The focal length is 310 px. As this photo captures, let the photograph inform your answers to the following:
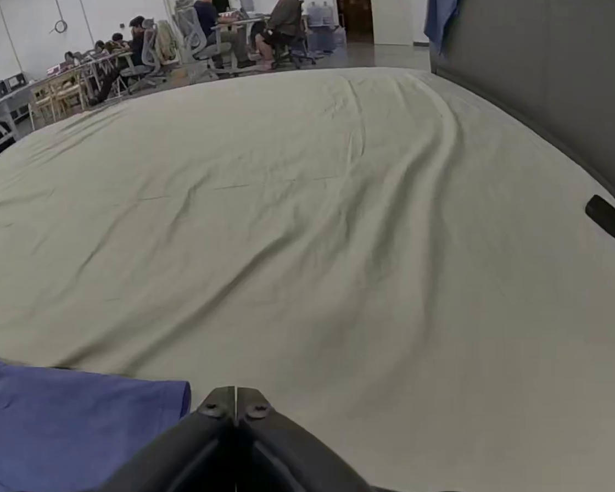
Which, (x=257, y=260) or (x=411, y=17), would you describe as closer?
(x=257, y=260)

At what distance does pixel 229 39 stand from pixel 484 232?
3.976m

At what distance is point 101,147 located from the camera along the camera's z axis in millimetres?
674

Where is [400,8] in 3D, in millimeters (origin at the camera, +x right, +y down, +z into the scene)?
(2350, -5092, 5474)

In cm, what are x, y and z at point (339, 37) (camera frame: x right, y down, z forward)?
(81.4, -393.0, 516.3)

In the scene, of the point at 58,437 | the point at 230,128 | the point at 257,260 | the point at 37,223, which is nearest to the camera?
the point at 58,437

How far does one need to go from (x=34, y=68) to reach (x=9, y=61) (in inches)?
38.90

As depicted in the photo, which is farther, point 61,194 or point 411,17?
point 411,17

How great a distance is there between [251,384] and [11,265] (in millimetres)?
439

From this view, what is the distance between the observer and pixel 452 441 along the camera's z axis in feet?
0.610

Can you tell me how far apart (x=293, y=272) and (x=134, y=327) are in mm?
169

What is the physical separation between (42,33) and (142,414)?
922.0 cm

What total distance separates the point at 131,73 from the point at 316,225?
504.1cm

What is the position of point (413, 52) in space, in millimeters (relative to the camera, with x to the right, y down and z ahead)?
(2296, -3758, 5342)

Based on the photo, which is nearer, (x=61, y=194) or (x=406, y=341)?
(x=406, y=341)

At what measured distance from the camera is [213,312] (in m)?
0.277

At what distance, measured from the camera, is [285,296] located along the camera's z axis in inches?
11.47

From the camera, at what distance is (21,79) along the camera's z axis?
4.930m

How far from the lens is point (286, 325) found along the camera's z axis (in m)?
0.267

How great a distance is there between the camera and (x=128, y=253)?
0.346 metres

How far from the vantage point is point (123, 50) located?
11.739ft

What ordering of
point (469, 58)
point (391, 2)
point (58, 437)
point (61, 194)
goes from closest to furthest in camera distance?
point (58, 437), point (61, 194), point (469, 58), point (391, 2)

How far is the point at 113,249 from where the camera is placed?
1.158 feet
